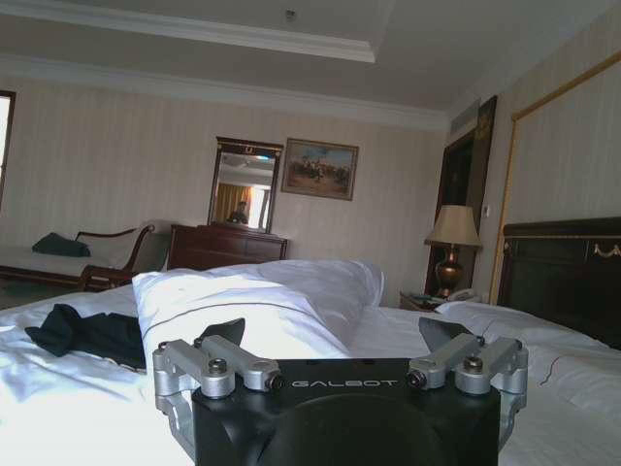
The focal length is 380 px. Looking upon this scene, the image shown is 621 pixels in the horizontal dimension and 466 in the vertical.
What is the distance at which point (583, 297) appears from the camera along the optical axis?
1.72m

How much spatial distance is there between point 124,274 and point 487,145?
9.233 ft

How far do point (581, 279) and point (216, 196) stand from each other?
11.128ft

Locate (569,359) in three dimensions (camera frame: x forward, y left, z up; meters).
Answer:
(1.172, -0.796, -0.380)

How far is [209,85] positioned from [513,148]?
3.15 meters

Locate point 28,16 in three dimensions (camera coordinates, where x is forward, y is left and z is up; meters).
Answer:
(3.222, 2.384, 1.862)

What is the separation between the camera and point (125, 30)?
3243 mm

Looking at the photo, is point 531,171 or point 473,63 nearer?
point 531,171

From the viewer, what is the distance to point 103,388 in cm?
67.4

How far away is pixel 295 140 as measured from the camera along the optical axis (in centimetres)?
420.1

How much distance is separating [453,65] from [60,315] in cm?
328.8

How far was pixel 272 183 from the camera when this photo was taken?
4.18 meters

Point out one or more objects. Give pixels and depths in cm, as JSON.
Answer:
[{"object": "clothes", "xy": [88, 333], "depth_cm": 87.6}]

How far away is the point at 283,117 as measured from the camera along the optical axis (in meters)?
4.21

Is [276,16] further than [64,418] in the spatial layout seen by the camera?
Yes

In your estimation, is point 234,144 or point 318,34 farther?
point 234,144

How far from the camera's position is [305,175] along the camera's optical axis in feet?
13.79

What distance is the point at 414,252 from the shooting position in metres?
4.20
